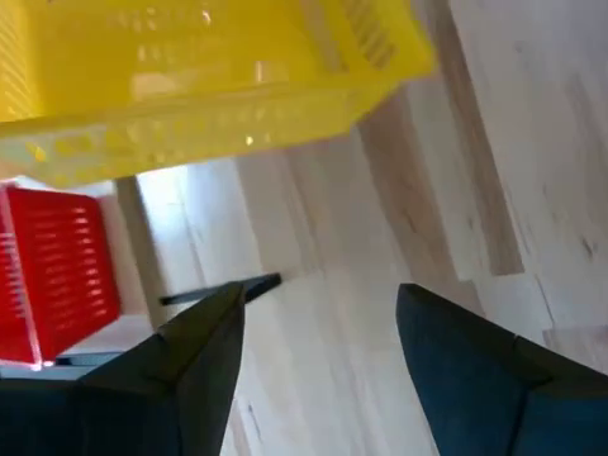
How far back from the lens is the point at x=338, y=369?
about 37.5 cm
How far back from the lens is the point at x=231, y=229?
about 42.5 cm
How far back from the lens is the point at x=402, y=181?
about 31.9 cm
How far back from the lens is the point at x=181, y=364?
about 6.2 cm
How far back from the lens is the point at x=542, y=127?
about 26.4 cm
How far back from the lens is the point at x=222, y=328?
about 7.9 cm
